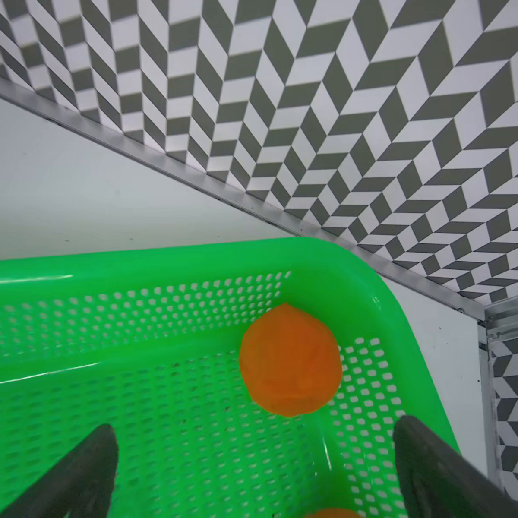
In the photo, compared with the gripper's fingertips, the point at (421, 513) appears lower.
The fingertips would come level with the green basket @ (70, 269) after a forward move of 67 mm.
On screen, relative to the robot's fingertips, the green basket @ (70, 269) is higher.
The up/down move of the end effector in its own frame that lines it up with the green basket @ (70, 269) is 23 mm up.
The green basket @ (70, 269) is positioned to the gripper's left.
